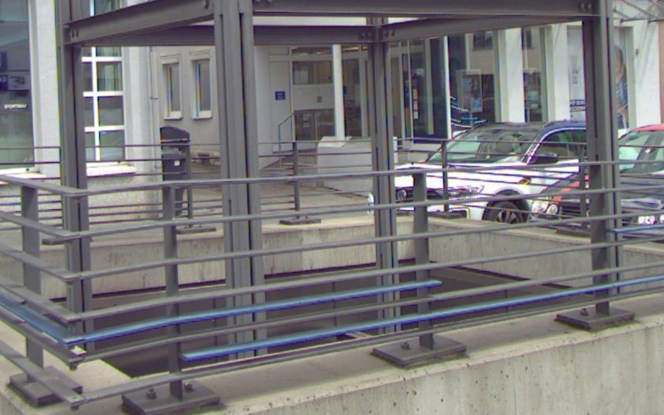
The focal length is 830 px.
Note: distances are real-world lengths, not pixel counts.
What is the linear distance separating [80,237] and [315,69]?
51.8 feet

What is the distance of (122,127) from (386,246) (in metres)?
7.53

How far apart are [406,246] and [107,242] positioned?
15.0ft

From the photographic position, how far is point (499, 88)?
18.8 m

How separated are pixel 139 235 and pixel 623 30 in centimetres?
1520

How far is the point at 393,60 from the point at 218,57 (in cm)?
1641

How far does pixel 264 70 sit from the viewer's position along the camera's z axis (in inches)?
777

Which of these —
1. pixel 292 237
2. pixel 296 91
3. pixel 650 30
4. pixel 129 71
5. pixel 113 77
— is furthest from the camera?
pixel 650 30

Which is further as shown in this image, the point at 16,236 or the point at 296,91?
the point at 296,91

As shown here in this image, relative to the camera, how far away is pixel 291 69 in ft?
66.7

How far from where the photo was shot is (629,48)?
21.7m

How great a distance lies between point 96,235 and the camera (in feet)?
34.8

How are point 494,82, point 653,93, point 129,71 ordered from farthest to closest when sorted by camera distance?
point 653,93, point 494,82, point 129,71

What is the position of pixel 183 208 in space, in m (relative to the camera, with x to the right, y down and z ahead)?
(-1.08, 0.02, 6.00)

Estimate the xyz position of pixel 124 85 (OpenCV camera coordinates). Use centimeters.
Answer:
(-332, -186, 1291)

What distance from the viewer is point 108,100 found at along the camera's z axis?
1296cm

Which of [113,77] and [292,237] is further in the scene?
[113,77]

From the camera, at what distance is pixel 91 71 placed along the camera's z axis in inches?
557

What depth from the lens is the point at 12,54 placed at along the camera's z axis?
93.2 ft

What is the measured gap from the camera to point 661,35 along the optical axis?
85.9 ft

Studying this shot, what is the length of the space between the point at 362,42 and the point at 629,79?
17.3m

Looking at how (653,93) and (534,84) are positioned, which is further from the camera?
(653,93)

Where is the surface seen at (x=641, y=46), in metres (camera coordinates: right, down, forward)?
(7.50, -3.91, 22.06)
